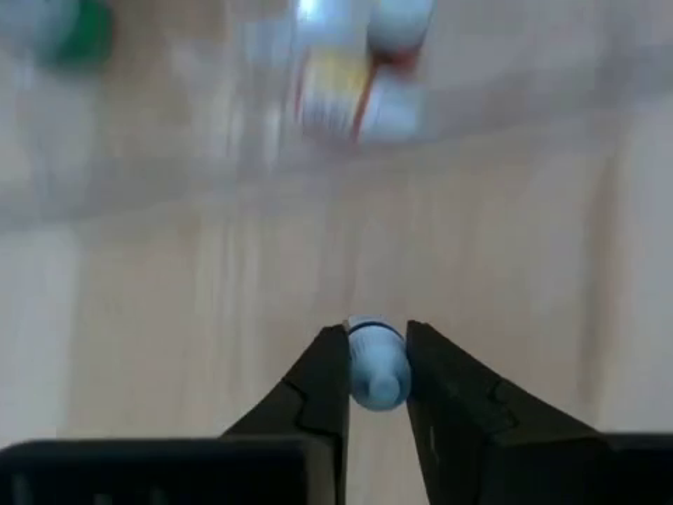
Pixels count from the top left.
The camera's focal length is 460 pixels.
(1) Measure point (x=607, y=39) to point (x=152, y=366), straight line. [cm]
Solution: Roughly 20.3 cm in a straight line.
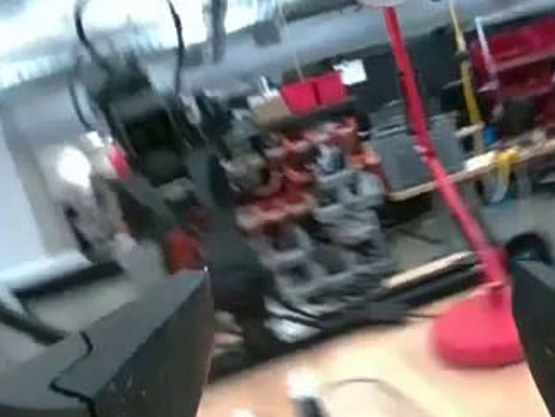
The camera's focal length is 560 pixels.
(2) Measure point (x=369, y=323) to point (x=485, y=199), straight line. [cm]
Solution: Roughly 223.6 cm in a straight line.
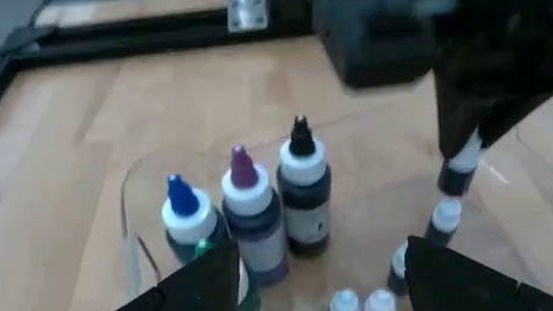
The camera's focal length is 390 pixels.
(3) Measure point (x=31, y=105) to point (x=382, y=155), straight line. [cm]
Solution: Roughly 39.8 cm in a straight line.
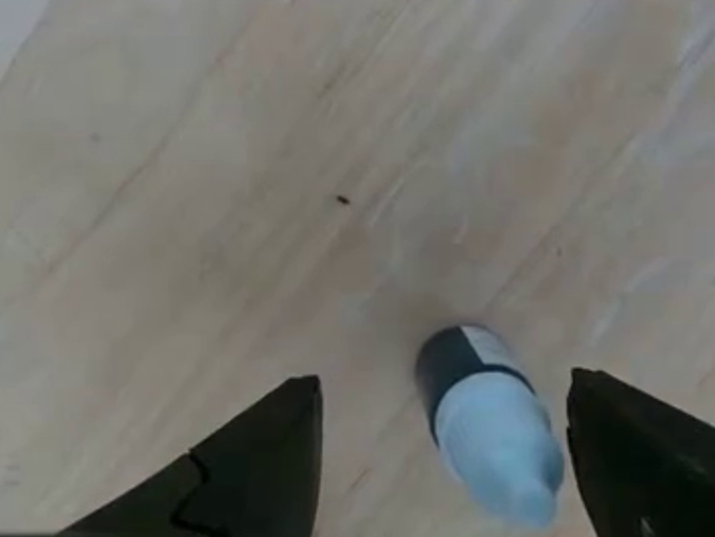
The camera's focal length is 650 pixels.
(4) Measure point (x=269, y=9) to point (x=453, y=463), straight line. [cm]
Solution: Roughly 8.1 cm in a straight line.
